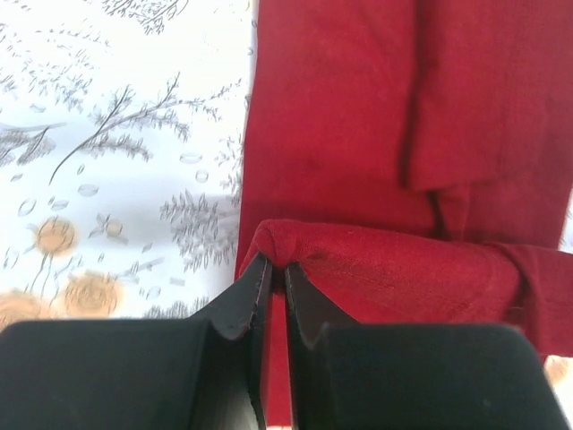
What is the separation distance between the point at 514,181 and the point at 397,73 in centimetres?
10.1

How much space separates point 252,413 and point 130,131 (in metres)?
0.149

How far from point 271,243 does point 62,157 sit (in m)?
0.119

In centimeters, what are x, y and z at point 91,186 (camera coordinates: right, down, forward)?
(-9.8, -1.6, 18.2)

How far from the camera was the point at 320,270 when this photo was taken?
16.1 cm

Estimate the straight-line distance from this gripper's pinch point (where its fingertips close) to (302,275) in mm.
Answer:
36

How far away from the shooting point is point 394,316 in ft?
0.607

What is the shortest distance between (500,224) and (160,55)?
222 mm

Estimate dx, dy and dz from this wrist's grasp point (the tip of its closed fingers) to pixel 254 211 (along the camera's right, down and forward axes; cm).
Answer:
(-1.3, -2.2, 5.1)

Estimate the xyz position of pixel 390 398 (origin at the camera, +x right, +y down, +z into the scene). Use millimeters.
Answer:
(10, 15, 30)

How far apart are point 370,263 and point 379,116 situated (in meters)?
0.089

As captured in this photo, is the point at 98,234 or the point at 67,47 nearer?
the point at 67,47

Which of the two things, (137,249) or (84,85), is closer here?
(84,85)

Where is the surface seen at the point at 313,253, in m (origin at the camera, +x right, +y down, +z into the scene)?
(0.015, 0.015, 0.151)

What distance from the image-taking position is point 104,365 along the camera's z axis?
0.103 feet

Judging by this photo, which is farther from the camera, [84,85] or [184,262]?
[184,262]

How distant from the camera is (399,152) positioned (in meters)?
0.206

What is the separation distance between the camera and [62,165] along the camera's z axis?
0.176 m

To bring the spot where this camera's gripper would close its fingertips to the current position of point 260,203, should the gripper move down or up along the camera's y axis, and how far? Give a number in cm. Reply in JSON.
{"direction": "up", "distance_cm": 2.6}

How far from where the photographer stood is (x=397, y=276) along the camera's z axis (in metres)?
0.169

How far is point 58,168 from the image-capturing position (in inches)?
6.94

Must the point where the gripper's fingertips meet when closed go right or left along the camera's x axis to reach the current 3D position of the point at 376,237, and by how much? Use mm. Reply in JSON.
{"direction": "right", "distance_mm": 47}

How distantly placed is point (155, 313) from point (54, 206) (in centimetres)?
8.1

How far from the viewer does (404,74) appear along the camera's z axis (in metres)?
0.198

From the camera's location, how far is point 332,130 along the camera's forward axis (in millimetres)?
198
